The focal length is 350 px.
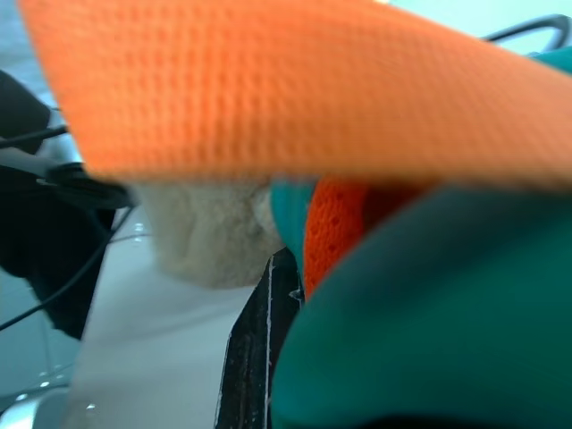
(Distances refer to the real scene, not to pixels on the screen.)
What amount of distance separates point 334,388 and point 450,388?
0.020 m

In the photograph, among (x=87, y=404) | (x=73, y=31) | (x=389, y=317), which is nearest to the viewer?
(x=73, y=31)

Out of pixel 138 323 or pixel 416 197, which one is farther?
pixel 138 323

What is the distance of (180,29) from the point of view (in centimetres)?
4.3

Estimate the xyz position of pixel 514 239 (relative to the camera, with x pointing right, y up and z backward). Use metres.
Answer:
(0.041, -0.004, -0.061)

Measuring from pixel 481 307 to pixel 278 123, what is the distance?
1.92 inches

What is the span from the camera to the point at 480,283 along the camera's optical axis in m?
0.063

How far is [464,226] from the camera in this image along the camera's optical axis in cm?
6.5

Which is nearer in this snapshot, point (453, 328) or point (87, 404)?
point (453, 328)

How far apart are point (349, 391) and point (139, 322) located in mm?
277

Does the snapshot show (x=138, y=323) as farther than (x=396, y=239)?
Yes

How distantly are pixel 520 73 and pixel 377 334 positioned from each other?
2.14 inches

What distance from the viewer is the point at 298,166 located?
1.93 inches

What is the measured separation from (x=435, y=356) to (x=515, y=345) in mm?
13

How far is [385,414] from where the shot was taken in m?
0.061

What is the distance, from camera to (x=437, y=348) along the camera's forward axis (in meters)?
0.062

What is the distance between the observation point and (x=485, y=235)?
6.3 centimetres

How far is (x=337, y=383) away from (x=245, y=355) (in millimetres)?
18

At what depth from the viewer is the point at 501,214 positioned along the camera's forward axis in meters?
0.063

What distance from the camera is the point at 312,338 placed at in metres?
0.067

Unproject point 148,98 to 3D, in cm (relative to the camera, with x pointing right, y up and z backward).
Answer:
(-1.7, 1.5, -4.5)

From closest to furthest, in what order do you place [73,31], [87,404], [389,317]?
[73,31] < [389,317] < [87,404]

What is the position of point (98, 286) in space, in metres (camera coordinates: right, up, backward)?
(-0.175, -0.069, -0.335)
